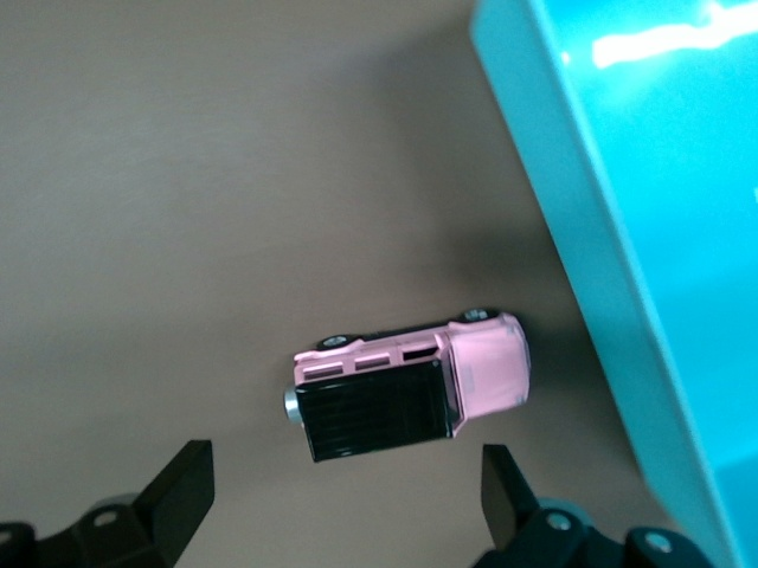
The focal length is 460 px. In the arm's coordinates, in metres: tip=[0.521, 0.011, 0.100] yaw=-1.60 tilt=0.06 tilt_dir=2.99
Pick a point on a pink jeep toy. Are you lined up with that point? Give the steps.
Pink jeep toy: pixel (385, 389)
Where the gripper would land: (359, 383)
Offset right in the image ≈ 0.012 m
Offset up in the image ≈ -0.004 m
Image right, in the arm's axes = (cos(yaw), sin(yaw)) = (cos(-1.60), sin(-1.60)) = (-0.029, -1.000)
Image up, in the arm's axes = (-sin(yaw), cos(yaw)) = (1.000, -0.029)
Move = offset right × image right + offset up × image up = 0.012 × (-0.029, -1.000) + (-0.004) × (1.000, -0.029) = (-0.004, -0.012) m
New position = tip + move = (0.521, 0.011) + (-0.004, -0.012) = (0.517, -0.001) m
Distance to move = √((-0.004)² + (-0.012)²) = 0.013 m
Lined up (within 0.02 m)? 0.013 < 0.02, so yes
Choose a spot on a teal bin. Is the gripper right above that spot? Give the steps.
Teal bin: pixel (628, 99)
Where the gripper would land: (359, 383)
Offset right in the image ≈ 0.143 m
Offset up in the image ≈ 0.141 m
Image right, in the arm's axes = (cos(yaw), sin(yaw)) = (cos(-1.60), sin(-1.60)) = (-0.029, -1.000)
Image up, in the arm's axes = (-sin(yaw), cos(yaw)) = (1.000, -0.029)
Move = offset right × image right + offset up × image up = 0.143 × (-0.029, -1.000) + 0.141 × (1.000, -0.029) = (0.137, -0.147) m
New position = tip + move = (0.521, 0.011) + (0.137, -0.147) = (0.658, -0.136) m
Distance to move = √(0.137² + (-0.147)²) = 0.201 m
Lined up (within 0.02 m)? 0.201 ≥ 0.02, so no
